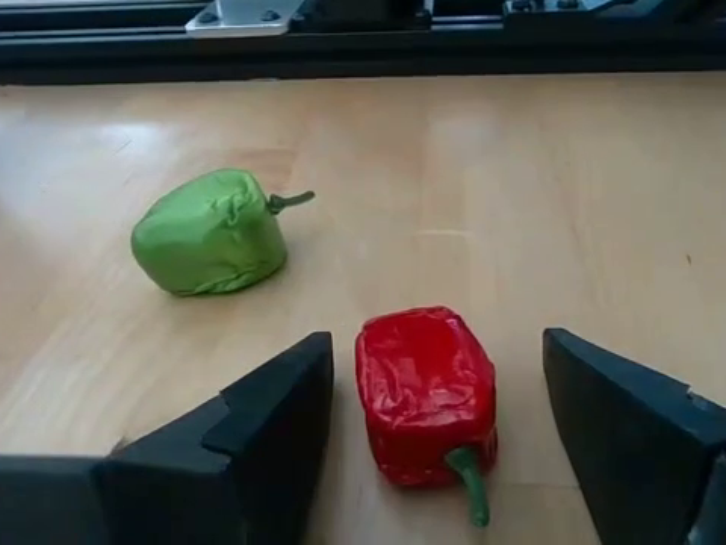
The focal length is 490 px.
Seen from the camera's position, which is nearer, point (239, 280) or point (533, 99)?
point (239, 280)

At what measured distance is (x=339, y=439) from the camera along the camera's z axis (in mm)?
98

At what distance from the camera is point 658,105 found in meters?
0.187

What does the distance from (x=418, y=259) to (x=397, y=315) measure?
3.6 cm

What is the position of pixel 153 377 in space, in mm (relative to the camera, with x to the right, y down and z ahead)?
(-47, 24, 114)

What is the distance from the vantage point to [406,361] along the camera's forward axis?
0.091 m

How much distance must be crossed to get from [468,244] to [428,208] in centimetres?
2.0

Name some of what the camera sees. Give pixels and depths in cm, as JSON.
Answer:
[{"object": "red pepper", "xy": [425, 392], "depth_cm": 8.5}]

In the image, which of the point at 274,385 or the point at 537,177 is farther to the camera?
the point at 537,177

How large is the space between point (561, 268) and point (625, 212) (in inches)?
1.29

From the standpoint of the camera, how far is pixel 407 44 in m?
0.223

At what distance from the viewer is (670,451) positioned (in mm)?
61

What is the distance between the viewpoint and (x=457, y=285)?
124 mm

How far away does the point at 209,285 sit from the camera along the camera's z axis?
0.130 metres

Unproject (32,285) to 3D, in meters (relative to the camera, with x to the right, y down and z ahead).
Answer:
(-0.093, 0.004, 0.143)

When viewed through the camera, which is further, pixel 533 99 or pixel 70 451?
pixel 533 99

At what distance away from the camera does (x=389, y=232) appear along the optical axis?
143 mm

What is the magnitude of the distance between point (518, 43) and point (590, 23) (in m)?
0.034
